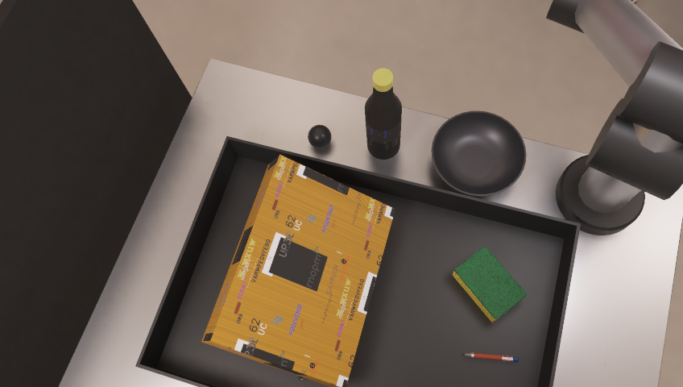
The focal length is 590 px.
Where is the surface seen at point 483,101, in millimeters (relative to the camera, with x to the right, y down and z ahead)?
(501, -322, 2080)

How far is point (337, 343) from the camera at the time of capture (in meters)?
0.879

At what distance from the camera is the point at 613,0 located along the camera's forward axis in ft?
2.977

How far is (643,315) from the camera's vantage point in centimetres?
94.1

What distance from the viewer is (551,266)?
0.976 m

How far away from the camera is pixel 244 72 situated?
1.154 m

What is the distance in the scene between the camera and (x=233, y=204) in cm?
105.5

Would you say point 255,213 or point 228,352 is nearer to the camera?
point 255,213

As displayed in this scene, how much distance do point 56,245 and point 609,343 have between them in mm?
958

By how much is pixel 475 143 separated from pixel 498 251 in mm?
200

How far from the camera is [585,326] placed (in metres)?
0.941

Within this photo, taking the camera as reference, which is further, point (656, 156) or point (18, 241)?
point (18, 241)

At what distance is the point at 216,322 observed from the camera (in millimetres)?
819

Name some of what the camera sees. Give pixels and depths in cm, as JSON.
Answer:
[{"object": "ball", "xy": [319, 136], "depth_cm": 104.8}, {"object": "bottle", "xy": [383, 117], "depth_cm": 92.7}, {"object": "box", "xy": [302, 275], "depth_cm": 88.1}, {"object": "sponge", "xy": [489, 284], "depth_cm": 93.7}]

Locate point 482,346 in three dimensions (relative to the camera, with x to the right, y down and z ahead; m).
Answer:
(0.224, 0.243, 0.940)

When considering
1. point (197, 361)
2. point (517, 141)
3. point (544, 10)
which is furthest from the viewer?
point (544, 10)

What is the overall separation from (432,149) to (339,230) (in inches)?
9.02

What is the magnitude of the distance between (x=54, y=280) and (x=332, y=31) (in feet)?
4.794
